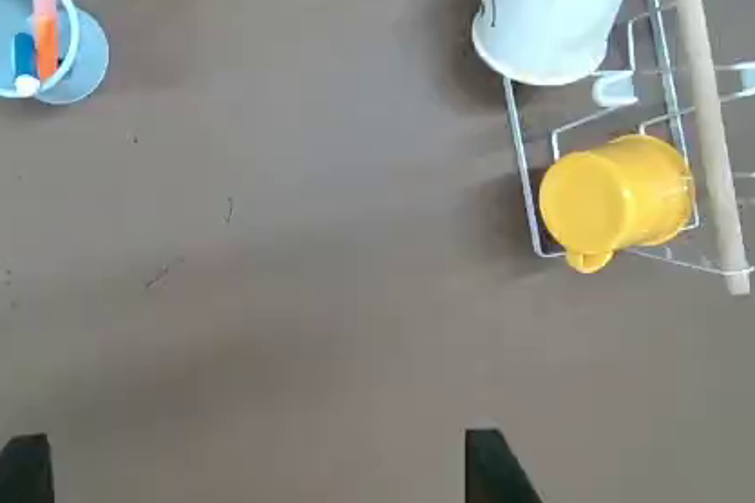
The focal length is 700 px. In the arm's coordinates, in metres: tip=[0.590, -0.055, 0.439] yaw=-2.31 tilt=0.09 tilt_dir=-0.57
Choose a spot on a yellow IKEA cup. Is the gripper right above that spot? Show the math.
Yellow IKEA cup: at (612, 196)
Where the gripper would land: (302, 239)
Gap right in the picture ~ 0.192 m
Gap up in the picture ~ 0.041 m
Picture right, in the arm's axes = (cos(yaw), sin(yaw)) = (cos(-2.31), sin(-2.31)) = (-0.674, -0.739)
Picture up, in the arm's axes = (-sin(yaw), cos(yaw)) = (0.739, -0.674)
Move = gap right * picture right + gap up * picture up = 0.192 * (-0.674, -0.739) + 0.041 * (0.739, -0.674) = (-0.099, -0.170) m
New position = tip + move = (0.590, -0.055) + (-0.099, -0.170) = (0.491, -0.225) m
Length of the move = sqrt((-0.099)**2 + (-0.170)**2) = 0.197 m
Lined up (within 0.02 m)? 0.197 >= 0.02, so no
